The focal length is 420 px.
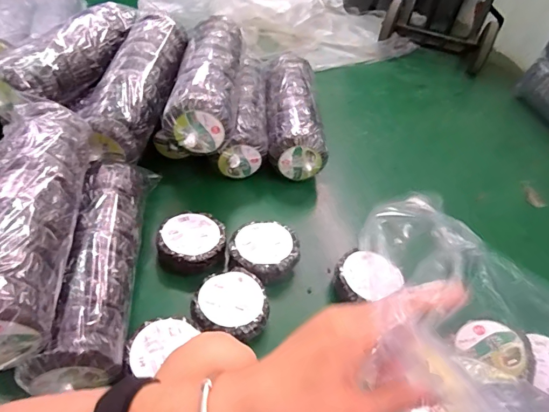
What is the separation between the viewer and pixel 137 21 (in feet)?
4.665

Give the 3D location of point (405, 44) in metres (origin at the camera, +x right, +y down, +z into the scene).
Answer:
(0.670, -0.829, 2.174)

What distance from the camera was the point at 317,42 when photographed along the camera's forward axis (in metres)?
2.077

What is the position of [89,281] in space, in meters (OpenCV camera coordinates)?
(-0.383, 0.156, 0.846)

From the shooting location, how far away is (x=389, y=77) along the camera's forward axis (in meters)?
1.976

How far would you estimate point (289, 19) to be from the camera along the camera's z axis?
1.912 metres

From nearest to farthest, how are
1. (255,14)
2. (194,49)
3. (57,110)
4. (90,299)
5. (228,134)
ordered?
(90,299), (57,110), (228,134), (194,49), (255,14)

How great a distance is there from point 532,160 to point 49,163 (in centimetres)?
165.8

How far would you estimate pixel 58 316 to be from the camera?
2.537 feet

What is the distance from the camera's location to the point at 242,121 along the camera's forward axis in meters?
1.297

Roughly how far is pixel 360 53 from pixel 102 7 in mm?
1220

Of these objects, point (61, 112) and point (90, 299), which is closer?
point (90, 299)

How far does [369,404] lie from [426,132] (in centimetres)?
159.3

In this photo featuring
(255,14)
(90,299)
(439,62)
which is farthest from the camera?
(439,62)

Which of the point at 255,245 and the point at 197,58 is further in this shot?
the point at 197,58

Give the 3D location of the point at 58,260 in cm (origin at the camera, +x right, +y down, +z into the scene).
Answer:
(-40.6, 10.3, 76.7)

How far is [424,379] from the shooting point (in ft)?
0.876

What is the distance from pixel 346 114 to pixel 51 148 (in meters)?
1.131

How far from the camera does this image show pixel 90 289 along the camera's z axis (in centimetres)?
83.5

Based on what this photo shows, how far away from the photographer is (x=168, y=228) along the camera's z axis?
43.22 inches

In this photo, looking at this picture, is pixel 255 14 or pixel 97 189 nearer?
pixel 97 189

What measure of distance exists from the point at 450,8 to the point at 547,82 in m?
0.666

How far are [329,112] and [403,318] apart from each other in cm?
145.6
